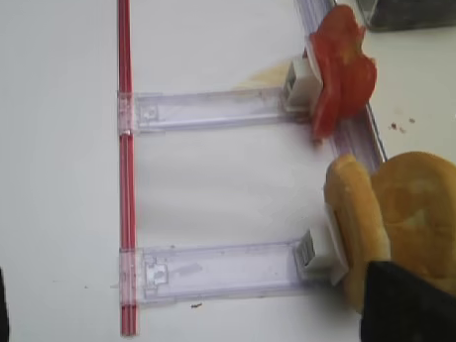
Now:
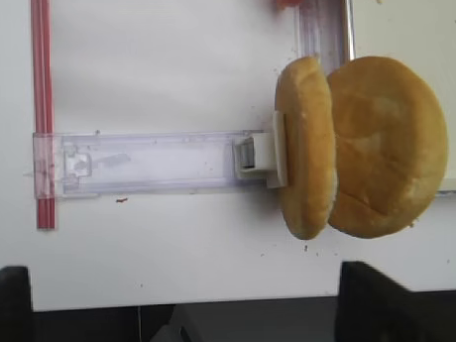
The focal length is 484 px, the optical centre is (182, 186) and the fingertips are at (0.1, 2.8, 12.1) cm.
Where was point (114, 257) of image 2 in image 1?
out of view
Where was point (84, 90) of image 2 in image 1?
[162, 214]
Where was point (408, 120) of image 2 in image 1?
[442, 189]
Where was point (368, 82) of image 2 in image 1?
[402, 172]
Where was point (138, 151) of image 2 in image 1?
[208, 260]
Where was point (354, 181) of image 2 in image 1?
[410, 257]
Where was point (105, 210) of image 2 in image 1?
[182, 315]
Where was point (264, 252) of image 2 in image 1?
out of view
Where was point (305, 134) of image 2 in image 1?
[352, 203]
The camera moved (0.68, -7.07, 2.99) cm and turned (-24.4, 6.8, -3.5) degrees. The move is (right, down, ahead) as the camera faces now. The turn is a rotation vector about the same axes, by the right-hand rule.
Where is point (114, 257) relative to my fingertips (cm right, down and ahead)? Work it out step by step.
In image 1: out of view, so can't triangulate
Depth: about 29.5 cm
Right of the camera = (x - centre x) * depth / focal length = (114 - 182) * 29.5 / 484 = -4.1 cm
Down from the camera = (y - centre y) * depth / focal length = (257 - 186) * 29.5 / 484 = 4.3 cm
Offset = (right, down, depth) - fingertips = (-4.1, 4.3, 29.5) - (0.1, 2.8, 12.1) = (-4.2, 1.5, 17.4) cm
Would the fingertips close on that exact spot? no
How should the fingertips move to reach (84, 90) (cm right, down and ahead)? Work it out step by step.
In image 1: (162, 214)
Lens distortion: small
Corrected for the turn = (162, 214) rotated by (24.4, -6.8, 3.5) degrees = (104, -5)
Shift in y = -5 - 90 = -95 px
Pixels from centre = -5 - 186 = -191 px
Depth = (focal length * move down - pixels from centre * move ahead) / shift = (484 * (-7.07) - (-191) * 2.99) / (-95) = (-3421.88 - (-571.09)) / (-95) = -2850.79 / (-95) = 30.0 cm
Right of the camera = (x - centre x) * depth / focal length = (84 - 182) * 30.0 / 484 = -6.1 cm
Down from the camera = (y - centre y) * depth / focal length = (90 - 186) * 30.0 / 484 = -6.0 cm
Offset = (right, down, depth) - fingertips = (-6.1, -6.0, 30.0) - (0.1, 2.8, 12.1) = (-6.2, -8.8, 17.9) cm
Would the fingertips close on that exact spot? no
